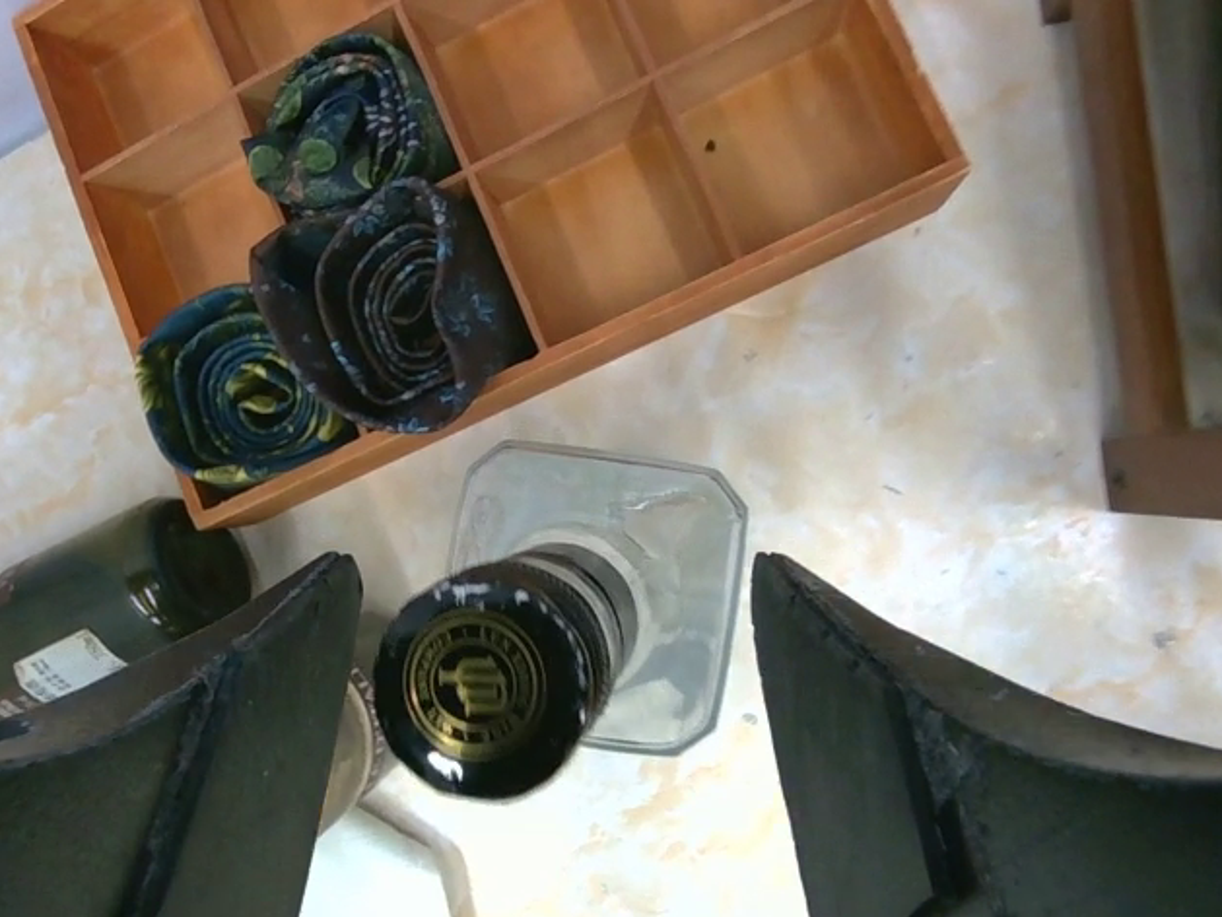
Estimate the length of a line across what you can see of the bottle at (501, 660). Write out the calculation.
Real size ≈ 2.6 cm
Edges: (417, 598), (589, 725)
Size in pixels = sqrt((589 - 417)^2 + (725 - 598)^2) = 214 px
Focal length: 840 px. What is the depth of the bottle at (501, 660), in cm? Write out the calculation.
Distance from the camera = focal length * real size / size in pixels = 840 * 2.6 / 214 = 10.2 cm
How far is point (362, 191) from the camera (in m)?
0.330
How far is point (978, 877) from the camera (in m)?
0.069
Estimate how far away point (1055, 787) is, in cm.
5.8
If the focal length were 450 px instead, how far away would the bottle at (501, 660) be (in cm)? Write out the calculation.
Distance from the camera = focal length * real size / size in pixels = 450 * 2.6 / 214 = 5.5 cm
